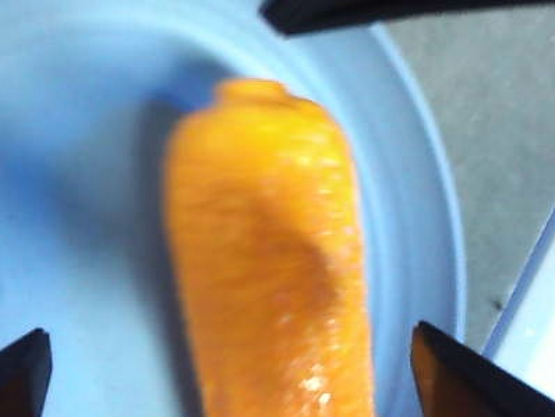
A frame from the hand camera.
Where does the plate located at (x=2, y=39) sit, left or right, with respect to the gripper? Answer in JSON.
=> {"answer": "left"}
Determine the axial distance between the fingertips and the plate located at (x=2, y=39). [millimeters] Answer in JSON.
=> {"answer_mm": 73}
